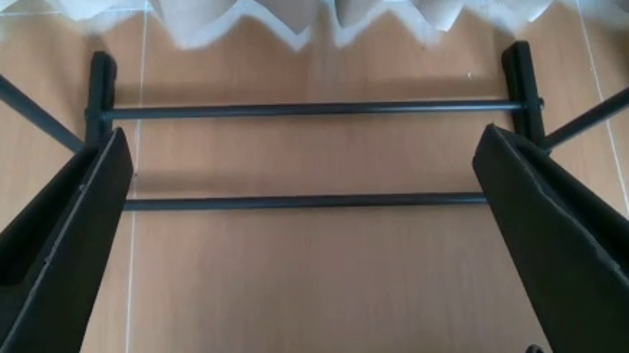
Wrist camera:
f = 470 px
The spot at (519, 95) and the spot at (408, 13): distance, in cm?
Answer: ~25.0 cm.
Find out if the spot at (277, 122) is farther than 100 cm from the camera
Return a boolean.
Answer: False
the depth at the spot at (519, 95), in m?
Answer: ~0.840 m.
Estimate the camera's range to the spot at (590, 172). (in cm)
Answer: ~83.6 cm.
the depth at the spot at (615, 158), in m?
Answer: ~0.845 m.
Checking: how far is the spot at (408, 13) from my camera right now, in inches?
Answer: ~35.3 in.
